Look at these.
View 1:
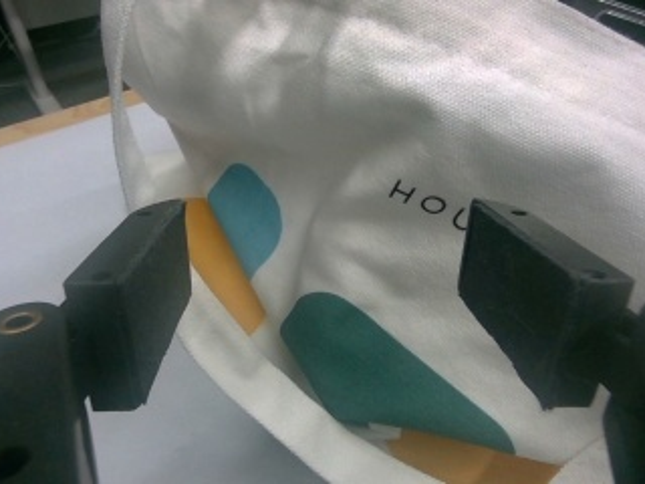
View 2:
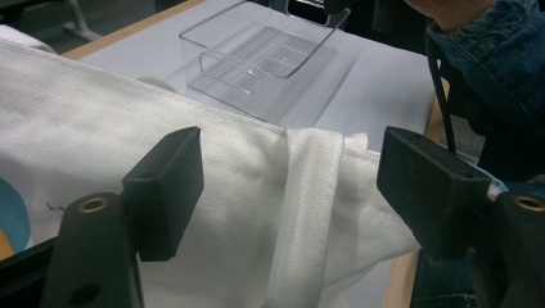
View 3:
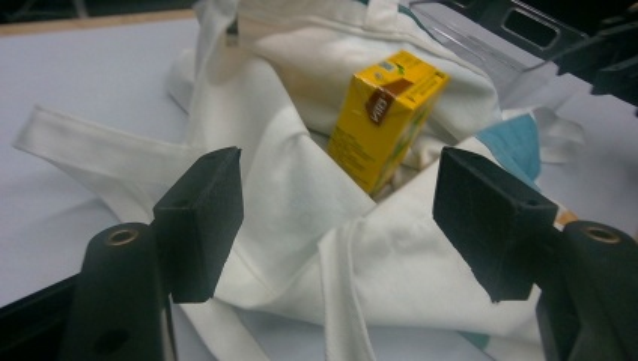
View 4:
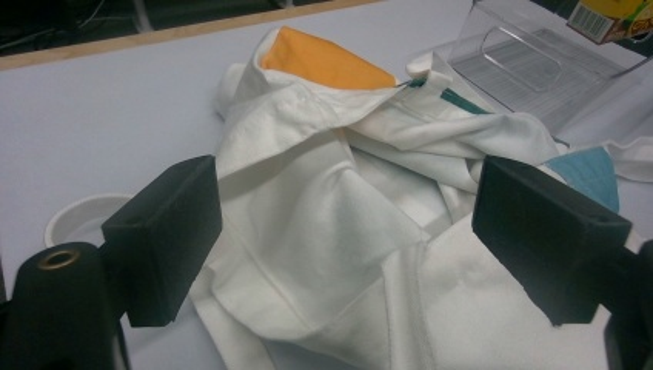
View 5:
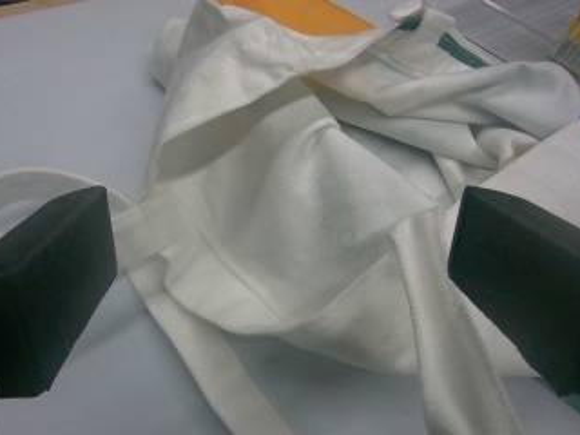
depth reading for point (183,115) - 0.160 metres
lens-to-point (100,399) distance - 0.153 metres
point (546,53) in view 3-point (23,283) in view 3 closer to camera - point (23,283) in view 3
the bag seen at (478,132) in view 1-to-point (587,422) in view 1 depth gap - 0.024 metres
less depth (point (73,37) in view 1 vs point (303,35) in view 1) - point (303,35) in view 1
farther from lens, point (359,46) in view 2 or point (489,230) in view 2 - point (359,46) in view 2
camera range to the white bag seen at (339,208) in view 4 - 0.193 metres
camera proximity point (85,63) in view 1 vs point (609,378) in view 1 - point (609,378) in view 1
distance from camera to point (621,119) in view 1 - 0.127 metres
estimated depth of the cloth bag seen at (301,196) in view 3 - 0.196 metres
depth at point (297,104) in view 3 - 0.252 metres
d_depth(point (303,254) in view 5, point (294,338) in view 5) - 0.037 metres
